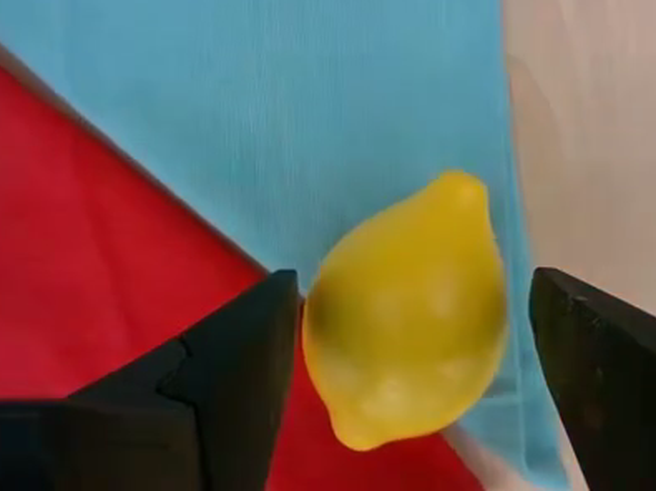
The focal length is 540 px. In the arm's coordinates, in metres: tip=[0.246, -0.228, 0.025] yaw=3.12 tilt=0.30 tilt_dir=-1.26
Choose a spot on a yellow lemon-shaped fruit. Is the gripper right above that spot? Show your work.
Yellow lemon-shaped fruit: pixel (404, 309)
Going straight down, the gripper lands at: (401, 292)
Offset right in the picture: about 0.001 m
Offset up in the picture: about -0.001 m
Picture right, in the arm's axes = (cos(yaw), sin(yaw)) = (cos(3.12), sin(3.12)) = (-1.000, 0.022)
Picture up, in the arm's axes = (-sin(yaw), cos(yaw)) = (-0.022, -1.000)
Move = offset right * picture right + offset up * picture up = 0.001 * (-1.000, 0.022) + (-0.001) * (-0.022, -1.000) = (-0.001, 0.001) m
Goal = tip + move = (0.246, -0.228) + (-0.001, 0.001) = (0.245, -0.227) m
Length of the move = sqrt((-0.001)^2 + 0.001^2) = 0.001 m
Lined up (within 0.02 m)? 0.001 < 0.02, so yes
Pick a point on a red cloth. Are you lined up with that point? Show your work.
Red cloth: pixel (17, 266)
Going straight down, the gripper lands at: (401, 292)
Offset right in the picture: about -0.106 m
Offset up in the picture: about -0.002 m
Picture right, in the arm's axes = (cos(yaw), sin(yaw)) = (cos(3.12), sin(3.12)) = (-1.000, 0.022)
Picture up, in the arm's axes = (-sin(yaw), cos(yaw)) = (-0.022, -1.000)
Move = offset right * picture right + offset up * picture up = -0.106 * (-1.000, 0.022) + (-0.002) * (-0.022, -1.000) = (0.106, 0.000) m
Goal = tip + move = (0.246, -0.228) + (0.106, 0.000) = (0.352, -0.228) m
Length of the move = sqrt(0.106^2 + 0.000^2) = 0.106 m
Lined up (within 0.02 m)? 0.106 >= 0.02, so no
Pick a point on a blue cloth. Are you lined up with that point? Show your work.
Blue cloth: pixel (259, 29)
Going straight down, the gripper lands at: (401, 292)
Offset right in the picture: about -0.035 m
Offset up in the picture: about 0.059 m
Picture right, in the arm's axes = (cos(yaw), sin(yaw)) = (cos(3.12), sin(3.12)) = (-1.000, 0.022)
Picture up, in the arm's axes = (-sin(yaw), cos(yaw)) = (-0.022, -1.000)
Move = offset right * picture right + offset up * picture up = -0.035 * (-1.000, 0.022) + 0.059 * (-0.022, -1.000) = (0.034, -0.060) m
Goal = tip + move = (0.246, -0.228) + (0.034, -0.060) = (0.280, -0.288) m
Length of the move = sqrt(0.034^2 + (-0.060)^2) = 0.069 m
Lined up (within 0.02 m)? 0.069 >= 0.02, so no
